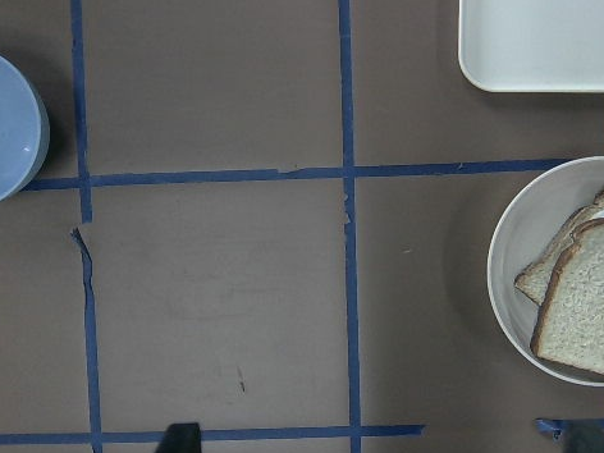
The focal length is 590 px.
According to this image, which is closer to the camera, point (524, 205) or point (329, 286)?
point (524, 205)

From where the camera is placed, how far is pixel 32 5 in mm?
543

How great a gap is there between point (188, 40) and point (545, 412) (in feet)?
1.534

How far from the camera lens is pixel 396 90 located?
1.727ft

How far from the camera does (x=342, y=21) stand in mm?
527

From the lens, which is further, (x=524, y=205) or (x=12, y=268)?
(x=12, y=268)

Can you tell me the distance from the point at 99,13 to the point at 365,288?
34.4 centimetres

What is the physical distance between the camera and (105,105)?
543 mm

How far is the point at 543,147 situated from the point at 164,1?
1.190 ft

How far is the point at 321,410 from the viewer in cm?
54.4

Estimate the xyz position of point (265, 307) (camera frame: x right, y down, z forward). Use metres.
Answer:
(-0.033, 0.074, 0.543)

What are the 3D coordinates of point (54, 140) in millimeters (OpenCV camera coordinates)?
(-223, -78, 547)

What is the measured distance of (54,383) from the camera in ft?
1.830

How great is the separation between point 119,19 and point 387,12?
239 mm

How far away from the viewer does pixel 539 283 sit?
510 mm

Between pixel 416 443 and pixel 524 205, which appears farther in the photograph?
pixel 416 443

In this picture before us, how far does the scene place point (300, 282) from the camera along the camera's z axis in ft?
1.770

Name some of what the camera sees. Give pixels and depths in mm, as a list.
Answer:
- plate (507, 301): 519 mm
